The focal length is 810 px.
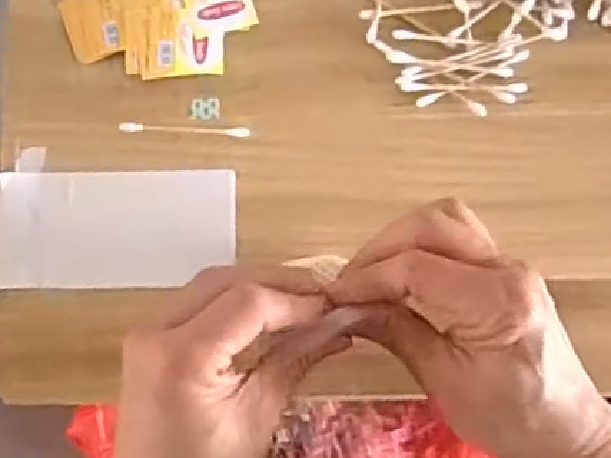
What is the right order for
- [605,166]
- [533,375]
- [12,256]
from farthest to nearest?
[605,166]
[12,256]
[533,375]

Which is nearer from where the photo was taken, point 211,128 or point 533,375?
point 533,375

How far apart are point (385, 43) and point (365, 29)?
1.5cm

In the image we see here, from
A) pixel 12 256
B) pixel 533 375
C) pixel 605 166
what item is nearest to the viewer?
pixel 533 375

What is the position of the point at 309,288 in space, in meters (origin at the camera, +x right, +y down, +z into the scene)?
(0.001, 0.026, 0.380)

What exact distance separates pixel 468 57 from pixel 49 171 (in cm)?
25.7

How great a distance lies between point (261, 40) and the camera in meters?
0.481

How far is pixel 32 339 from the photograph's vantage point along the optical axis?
0.432 metres

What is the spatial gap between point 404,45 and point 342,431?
47.7 centimetres

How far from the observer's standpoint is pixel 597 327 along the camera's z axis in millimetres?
495

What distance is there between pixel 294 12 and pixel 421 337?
21.7 cm

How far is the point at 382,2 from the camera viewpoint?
0.489 meters

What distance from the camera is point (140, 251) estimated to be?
1.497ft

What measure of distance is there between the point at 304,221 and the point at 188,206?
0.067 metres

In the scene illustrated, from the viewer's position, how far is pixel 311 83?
0.482m

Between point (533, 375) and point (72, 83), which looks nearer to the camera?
point (533, 375)

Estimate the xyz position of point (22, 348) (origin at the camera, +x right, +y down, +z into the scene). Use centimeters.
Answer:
(-15.3, 6.5, 43.2)

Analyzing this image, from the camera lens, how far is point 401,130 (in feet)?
1.579

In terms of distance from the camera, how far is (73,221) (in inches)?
17.79

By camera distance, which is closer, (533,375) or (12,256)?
(533,375)

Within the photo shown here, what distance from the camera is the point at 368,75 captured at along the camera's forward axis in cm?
48.3

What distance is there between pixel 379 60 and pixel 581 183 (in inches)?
5.28

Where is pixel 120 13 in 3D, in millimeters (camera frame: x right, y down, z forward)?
(-110, -129, 467)
